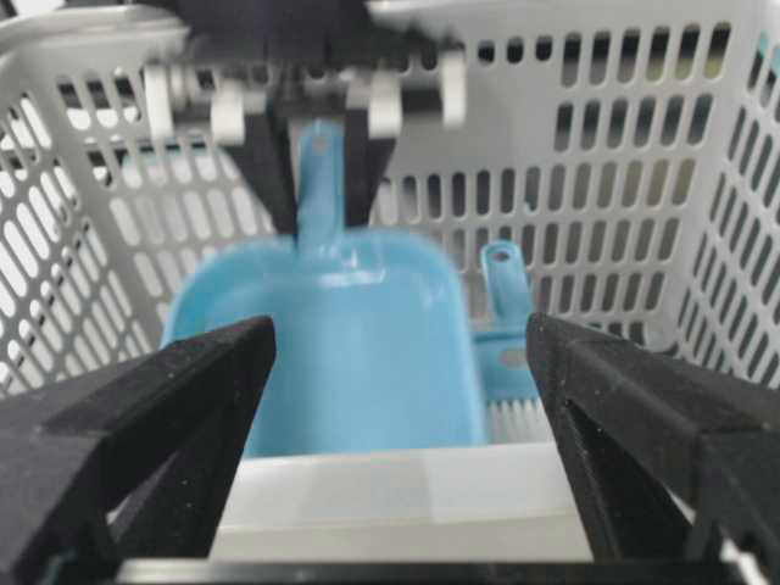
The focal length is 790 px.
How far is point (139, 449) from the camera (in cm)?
9.5
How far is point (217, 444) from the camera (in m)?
0.130
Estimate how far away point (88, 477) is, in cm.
8.3
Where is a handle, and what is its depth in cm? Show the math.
Position in the image: (502, 261)
Edge pixels: (487, 290), (527, 282)
Size in the image = √((527 − 487)² + (290 − 282)²) = 41 px
Physical size ≈ 2.2 cm
Depth = focal length × physical size / size in the image = 790 × 2.2 / 41 = 42.4 cm
